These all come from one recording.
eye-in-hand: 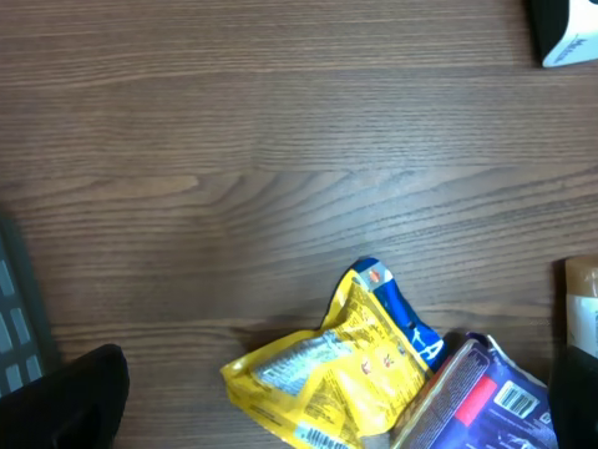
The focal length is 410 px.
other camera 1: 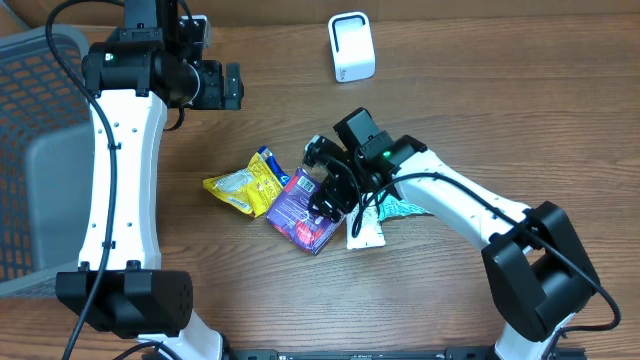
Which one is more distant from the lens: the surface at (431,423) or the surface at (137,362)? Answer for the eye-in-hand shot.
The surface at (137,362).
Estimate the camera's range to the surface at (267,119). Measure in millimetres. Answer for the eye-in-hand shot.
Approximately 356 millimetres.
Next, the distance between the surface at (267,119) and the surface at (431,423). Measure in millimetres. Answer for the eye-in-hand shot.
Approximately 279 millimetres.
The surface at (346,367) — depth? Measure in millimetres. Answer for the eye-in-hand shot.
Approximately 319 millimetres.
